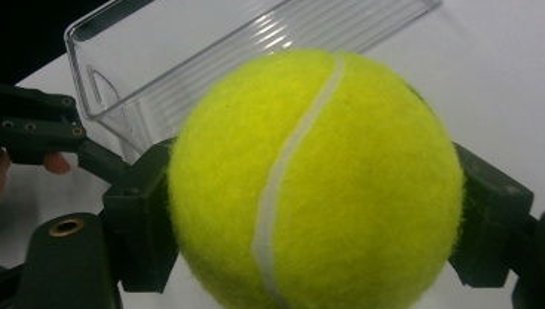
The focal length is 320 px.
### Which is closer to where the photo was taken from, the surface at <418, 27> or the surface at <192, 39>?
the surface at <418, 27>

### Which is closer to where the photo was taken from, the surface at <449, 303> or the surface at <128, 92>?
the surface at <449, 303>

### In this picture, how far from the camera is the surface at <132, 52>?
about 12.6 inches

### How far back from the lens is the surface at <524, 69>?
about 8.0 inches

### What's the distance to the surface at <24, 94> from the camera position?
about 7.6 inches

